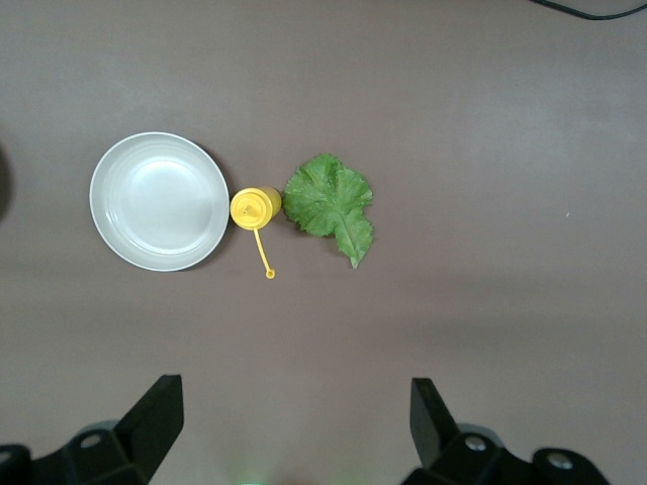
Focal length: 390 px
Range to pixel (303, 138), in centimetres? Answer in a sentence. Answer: The distance between the lens and pixel (303, 138) is 56.6cm.
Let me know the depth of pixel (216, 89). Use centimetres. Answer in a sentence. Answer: Measured from the camera, pixel (216, 89) is 55.2cm away.
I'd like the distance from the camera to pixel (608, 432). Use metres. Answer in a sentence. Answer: Pixel (608, 432) has a depth from the camera of 0.660m.
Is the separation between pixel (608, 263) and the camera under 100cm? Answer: Yes.
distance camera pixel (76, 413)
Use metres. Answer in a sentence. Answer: The estimated depth of pixel (76, 413) from the camera is 0.642m.
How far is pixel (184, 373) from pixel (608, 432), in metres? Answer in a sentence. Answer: The distance separating pixel (184, 373) and pixel (608, 432) is roughly 0.719m.
